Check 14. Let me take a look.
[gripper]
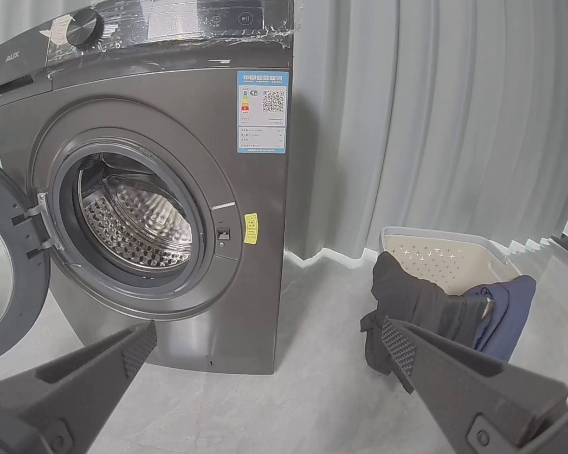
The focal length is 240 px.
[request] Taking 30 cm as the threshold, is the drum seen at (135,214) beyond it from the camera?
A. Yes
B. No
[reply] A
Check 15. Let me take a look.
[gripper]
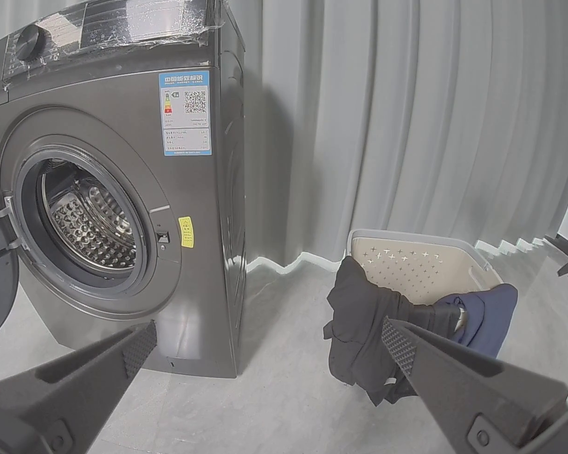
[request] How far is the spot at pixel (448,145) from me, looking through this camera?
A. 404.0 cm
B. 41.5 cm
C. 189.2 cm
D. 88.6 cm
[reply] D
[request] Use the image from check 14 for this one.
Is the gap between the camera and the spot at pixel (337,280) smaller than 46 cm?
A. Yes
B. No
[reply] B
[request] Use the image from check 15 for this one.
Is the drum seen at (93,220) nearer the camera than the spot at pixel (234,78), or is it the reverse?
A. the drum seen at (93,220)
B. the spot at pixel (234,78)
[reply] B
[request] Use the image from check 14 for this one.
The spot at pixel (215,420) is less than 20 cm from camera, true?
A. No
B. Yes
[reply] A
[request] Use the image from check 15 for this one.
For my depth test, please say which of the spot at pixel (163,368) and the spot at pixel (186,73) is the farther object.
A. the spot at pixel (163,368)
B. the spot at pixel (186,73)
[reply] A
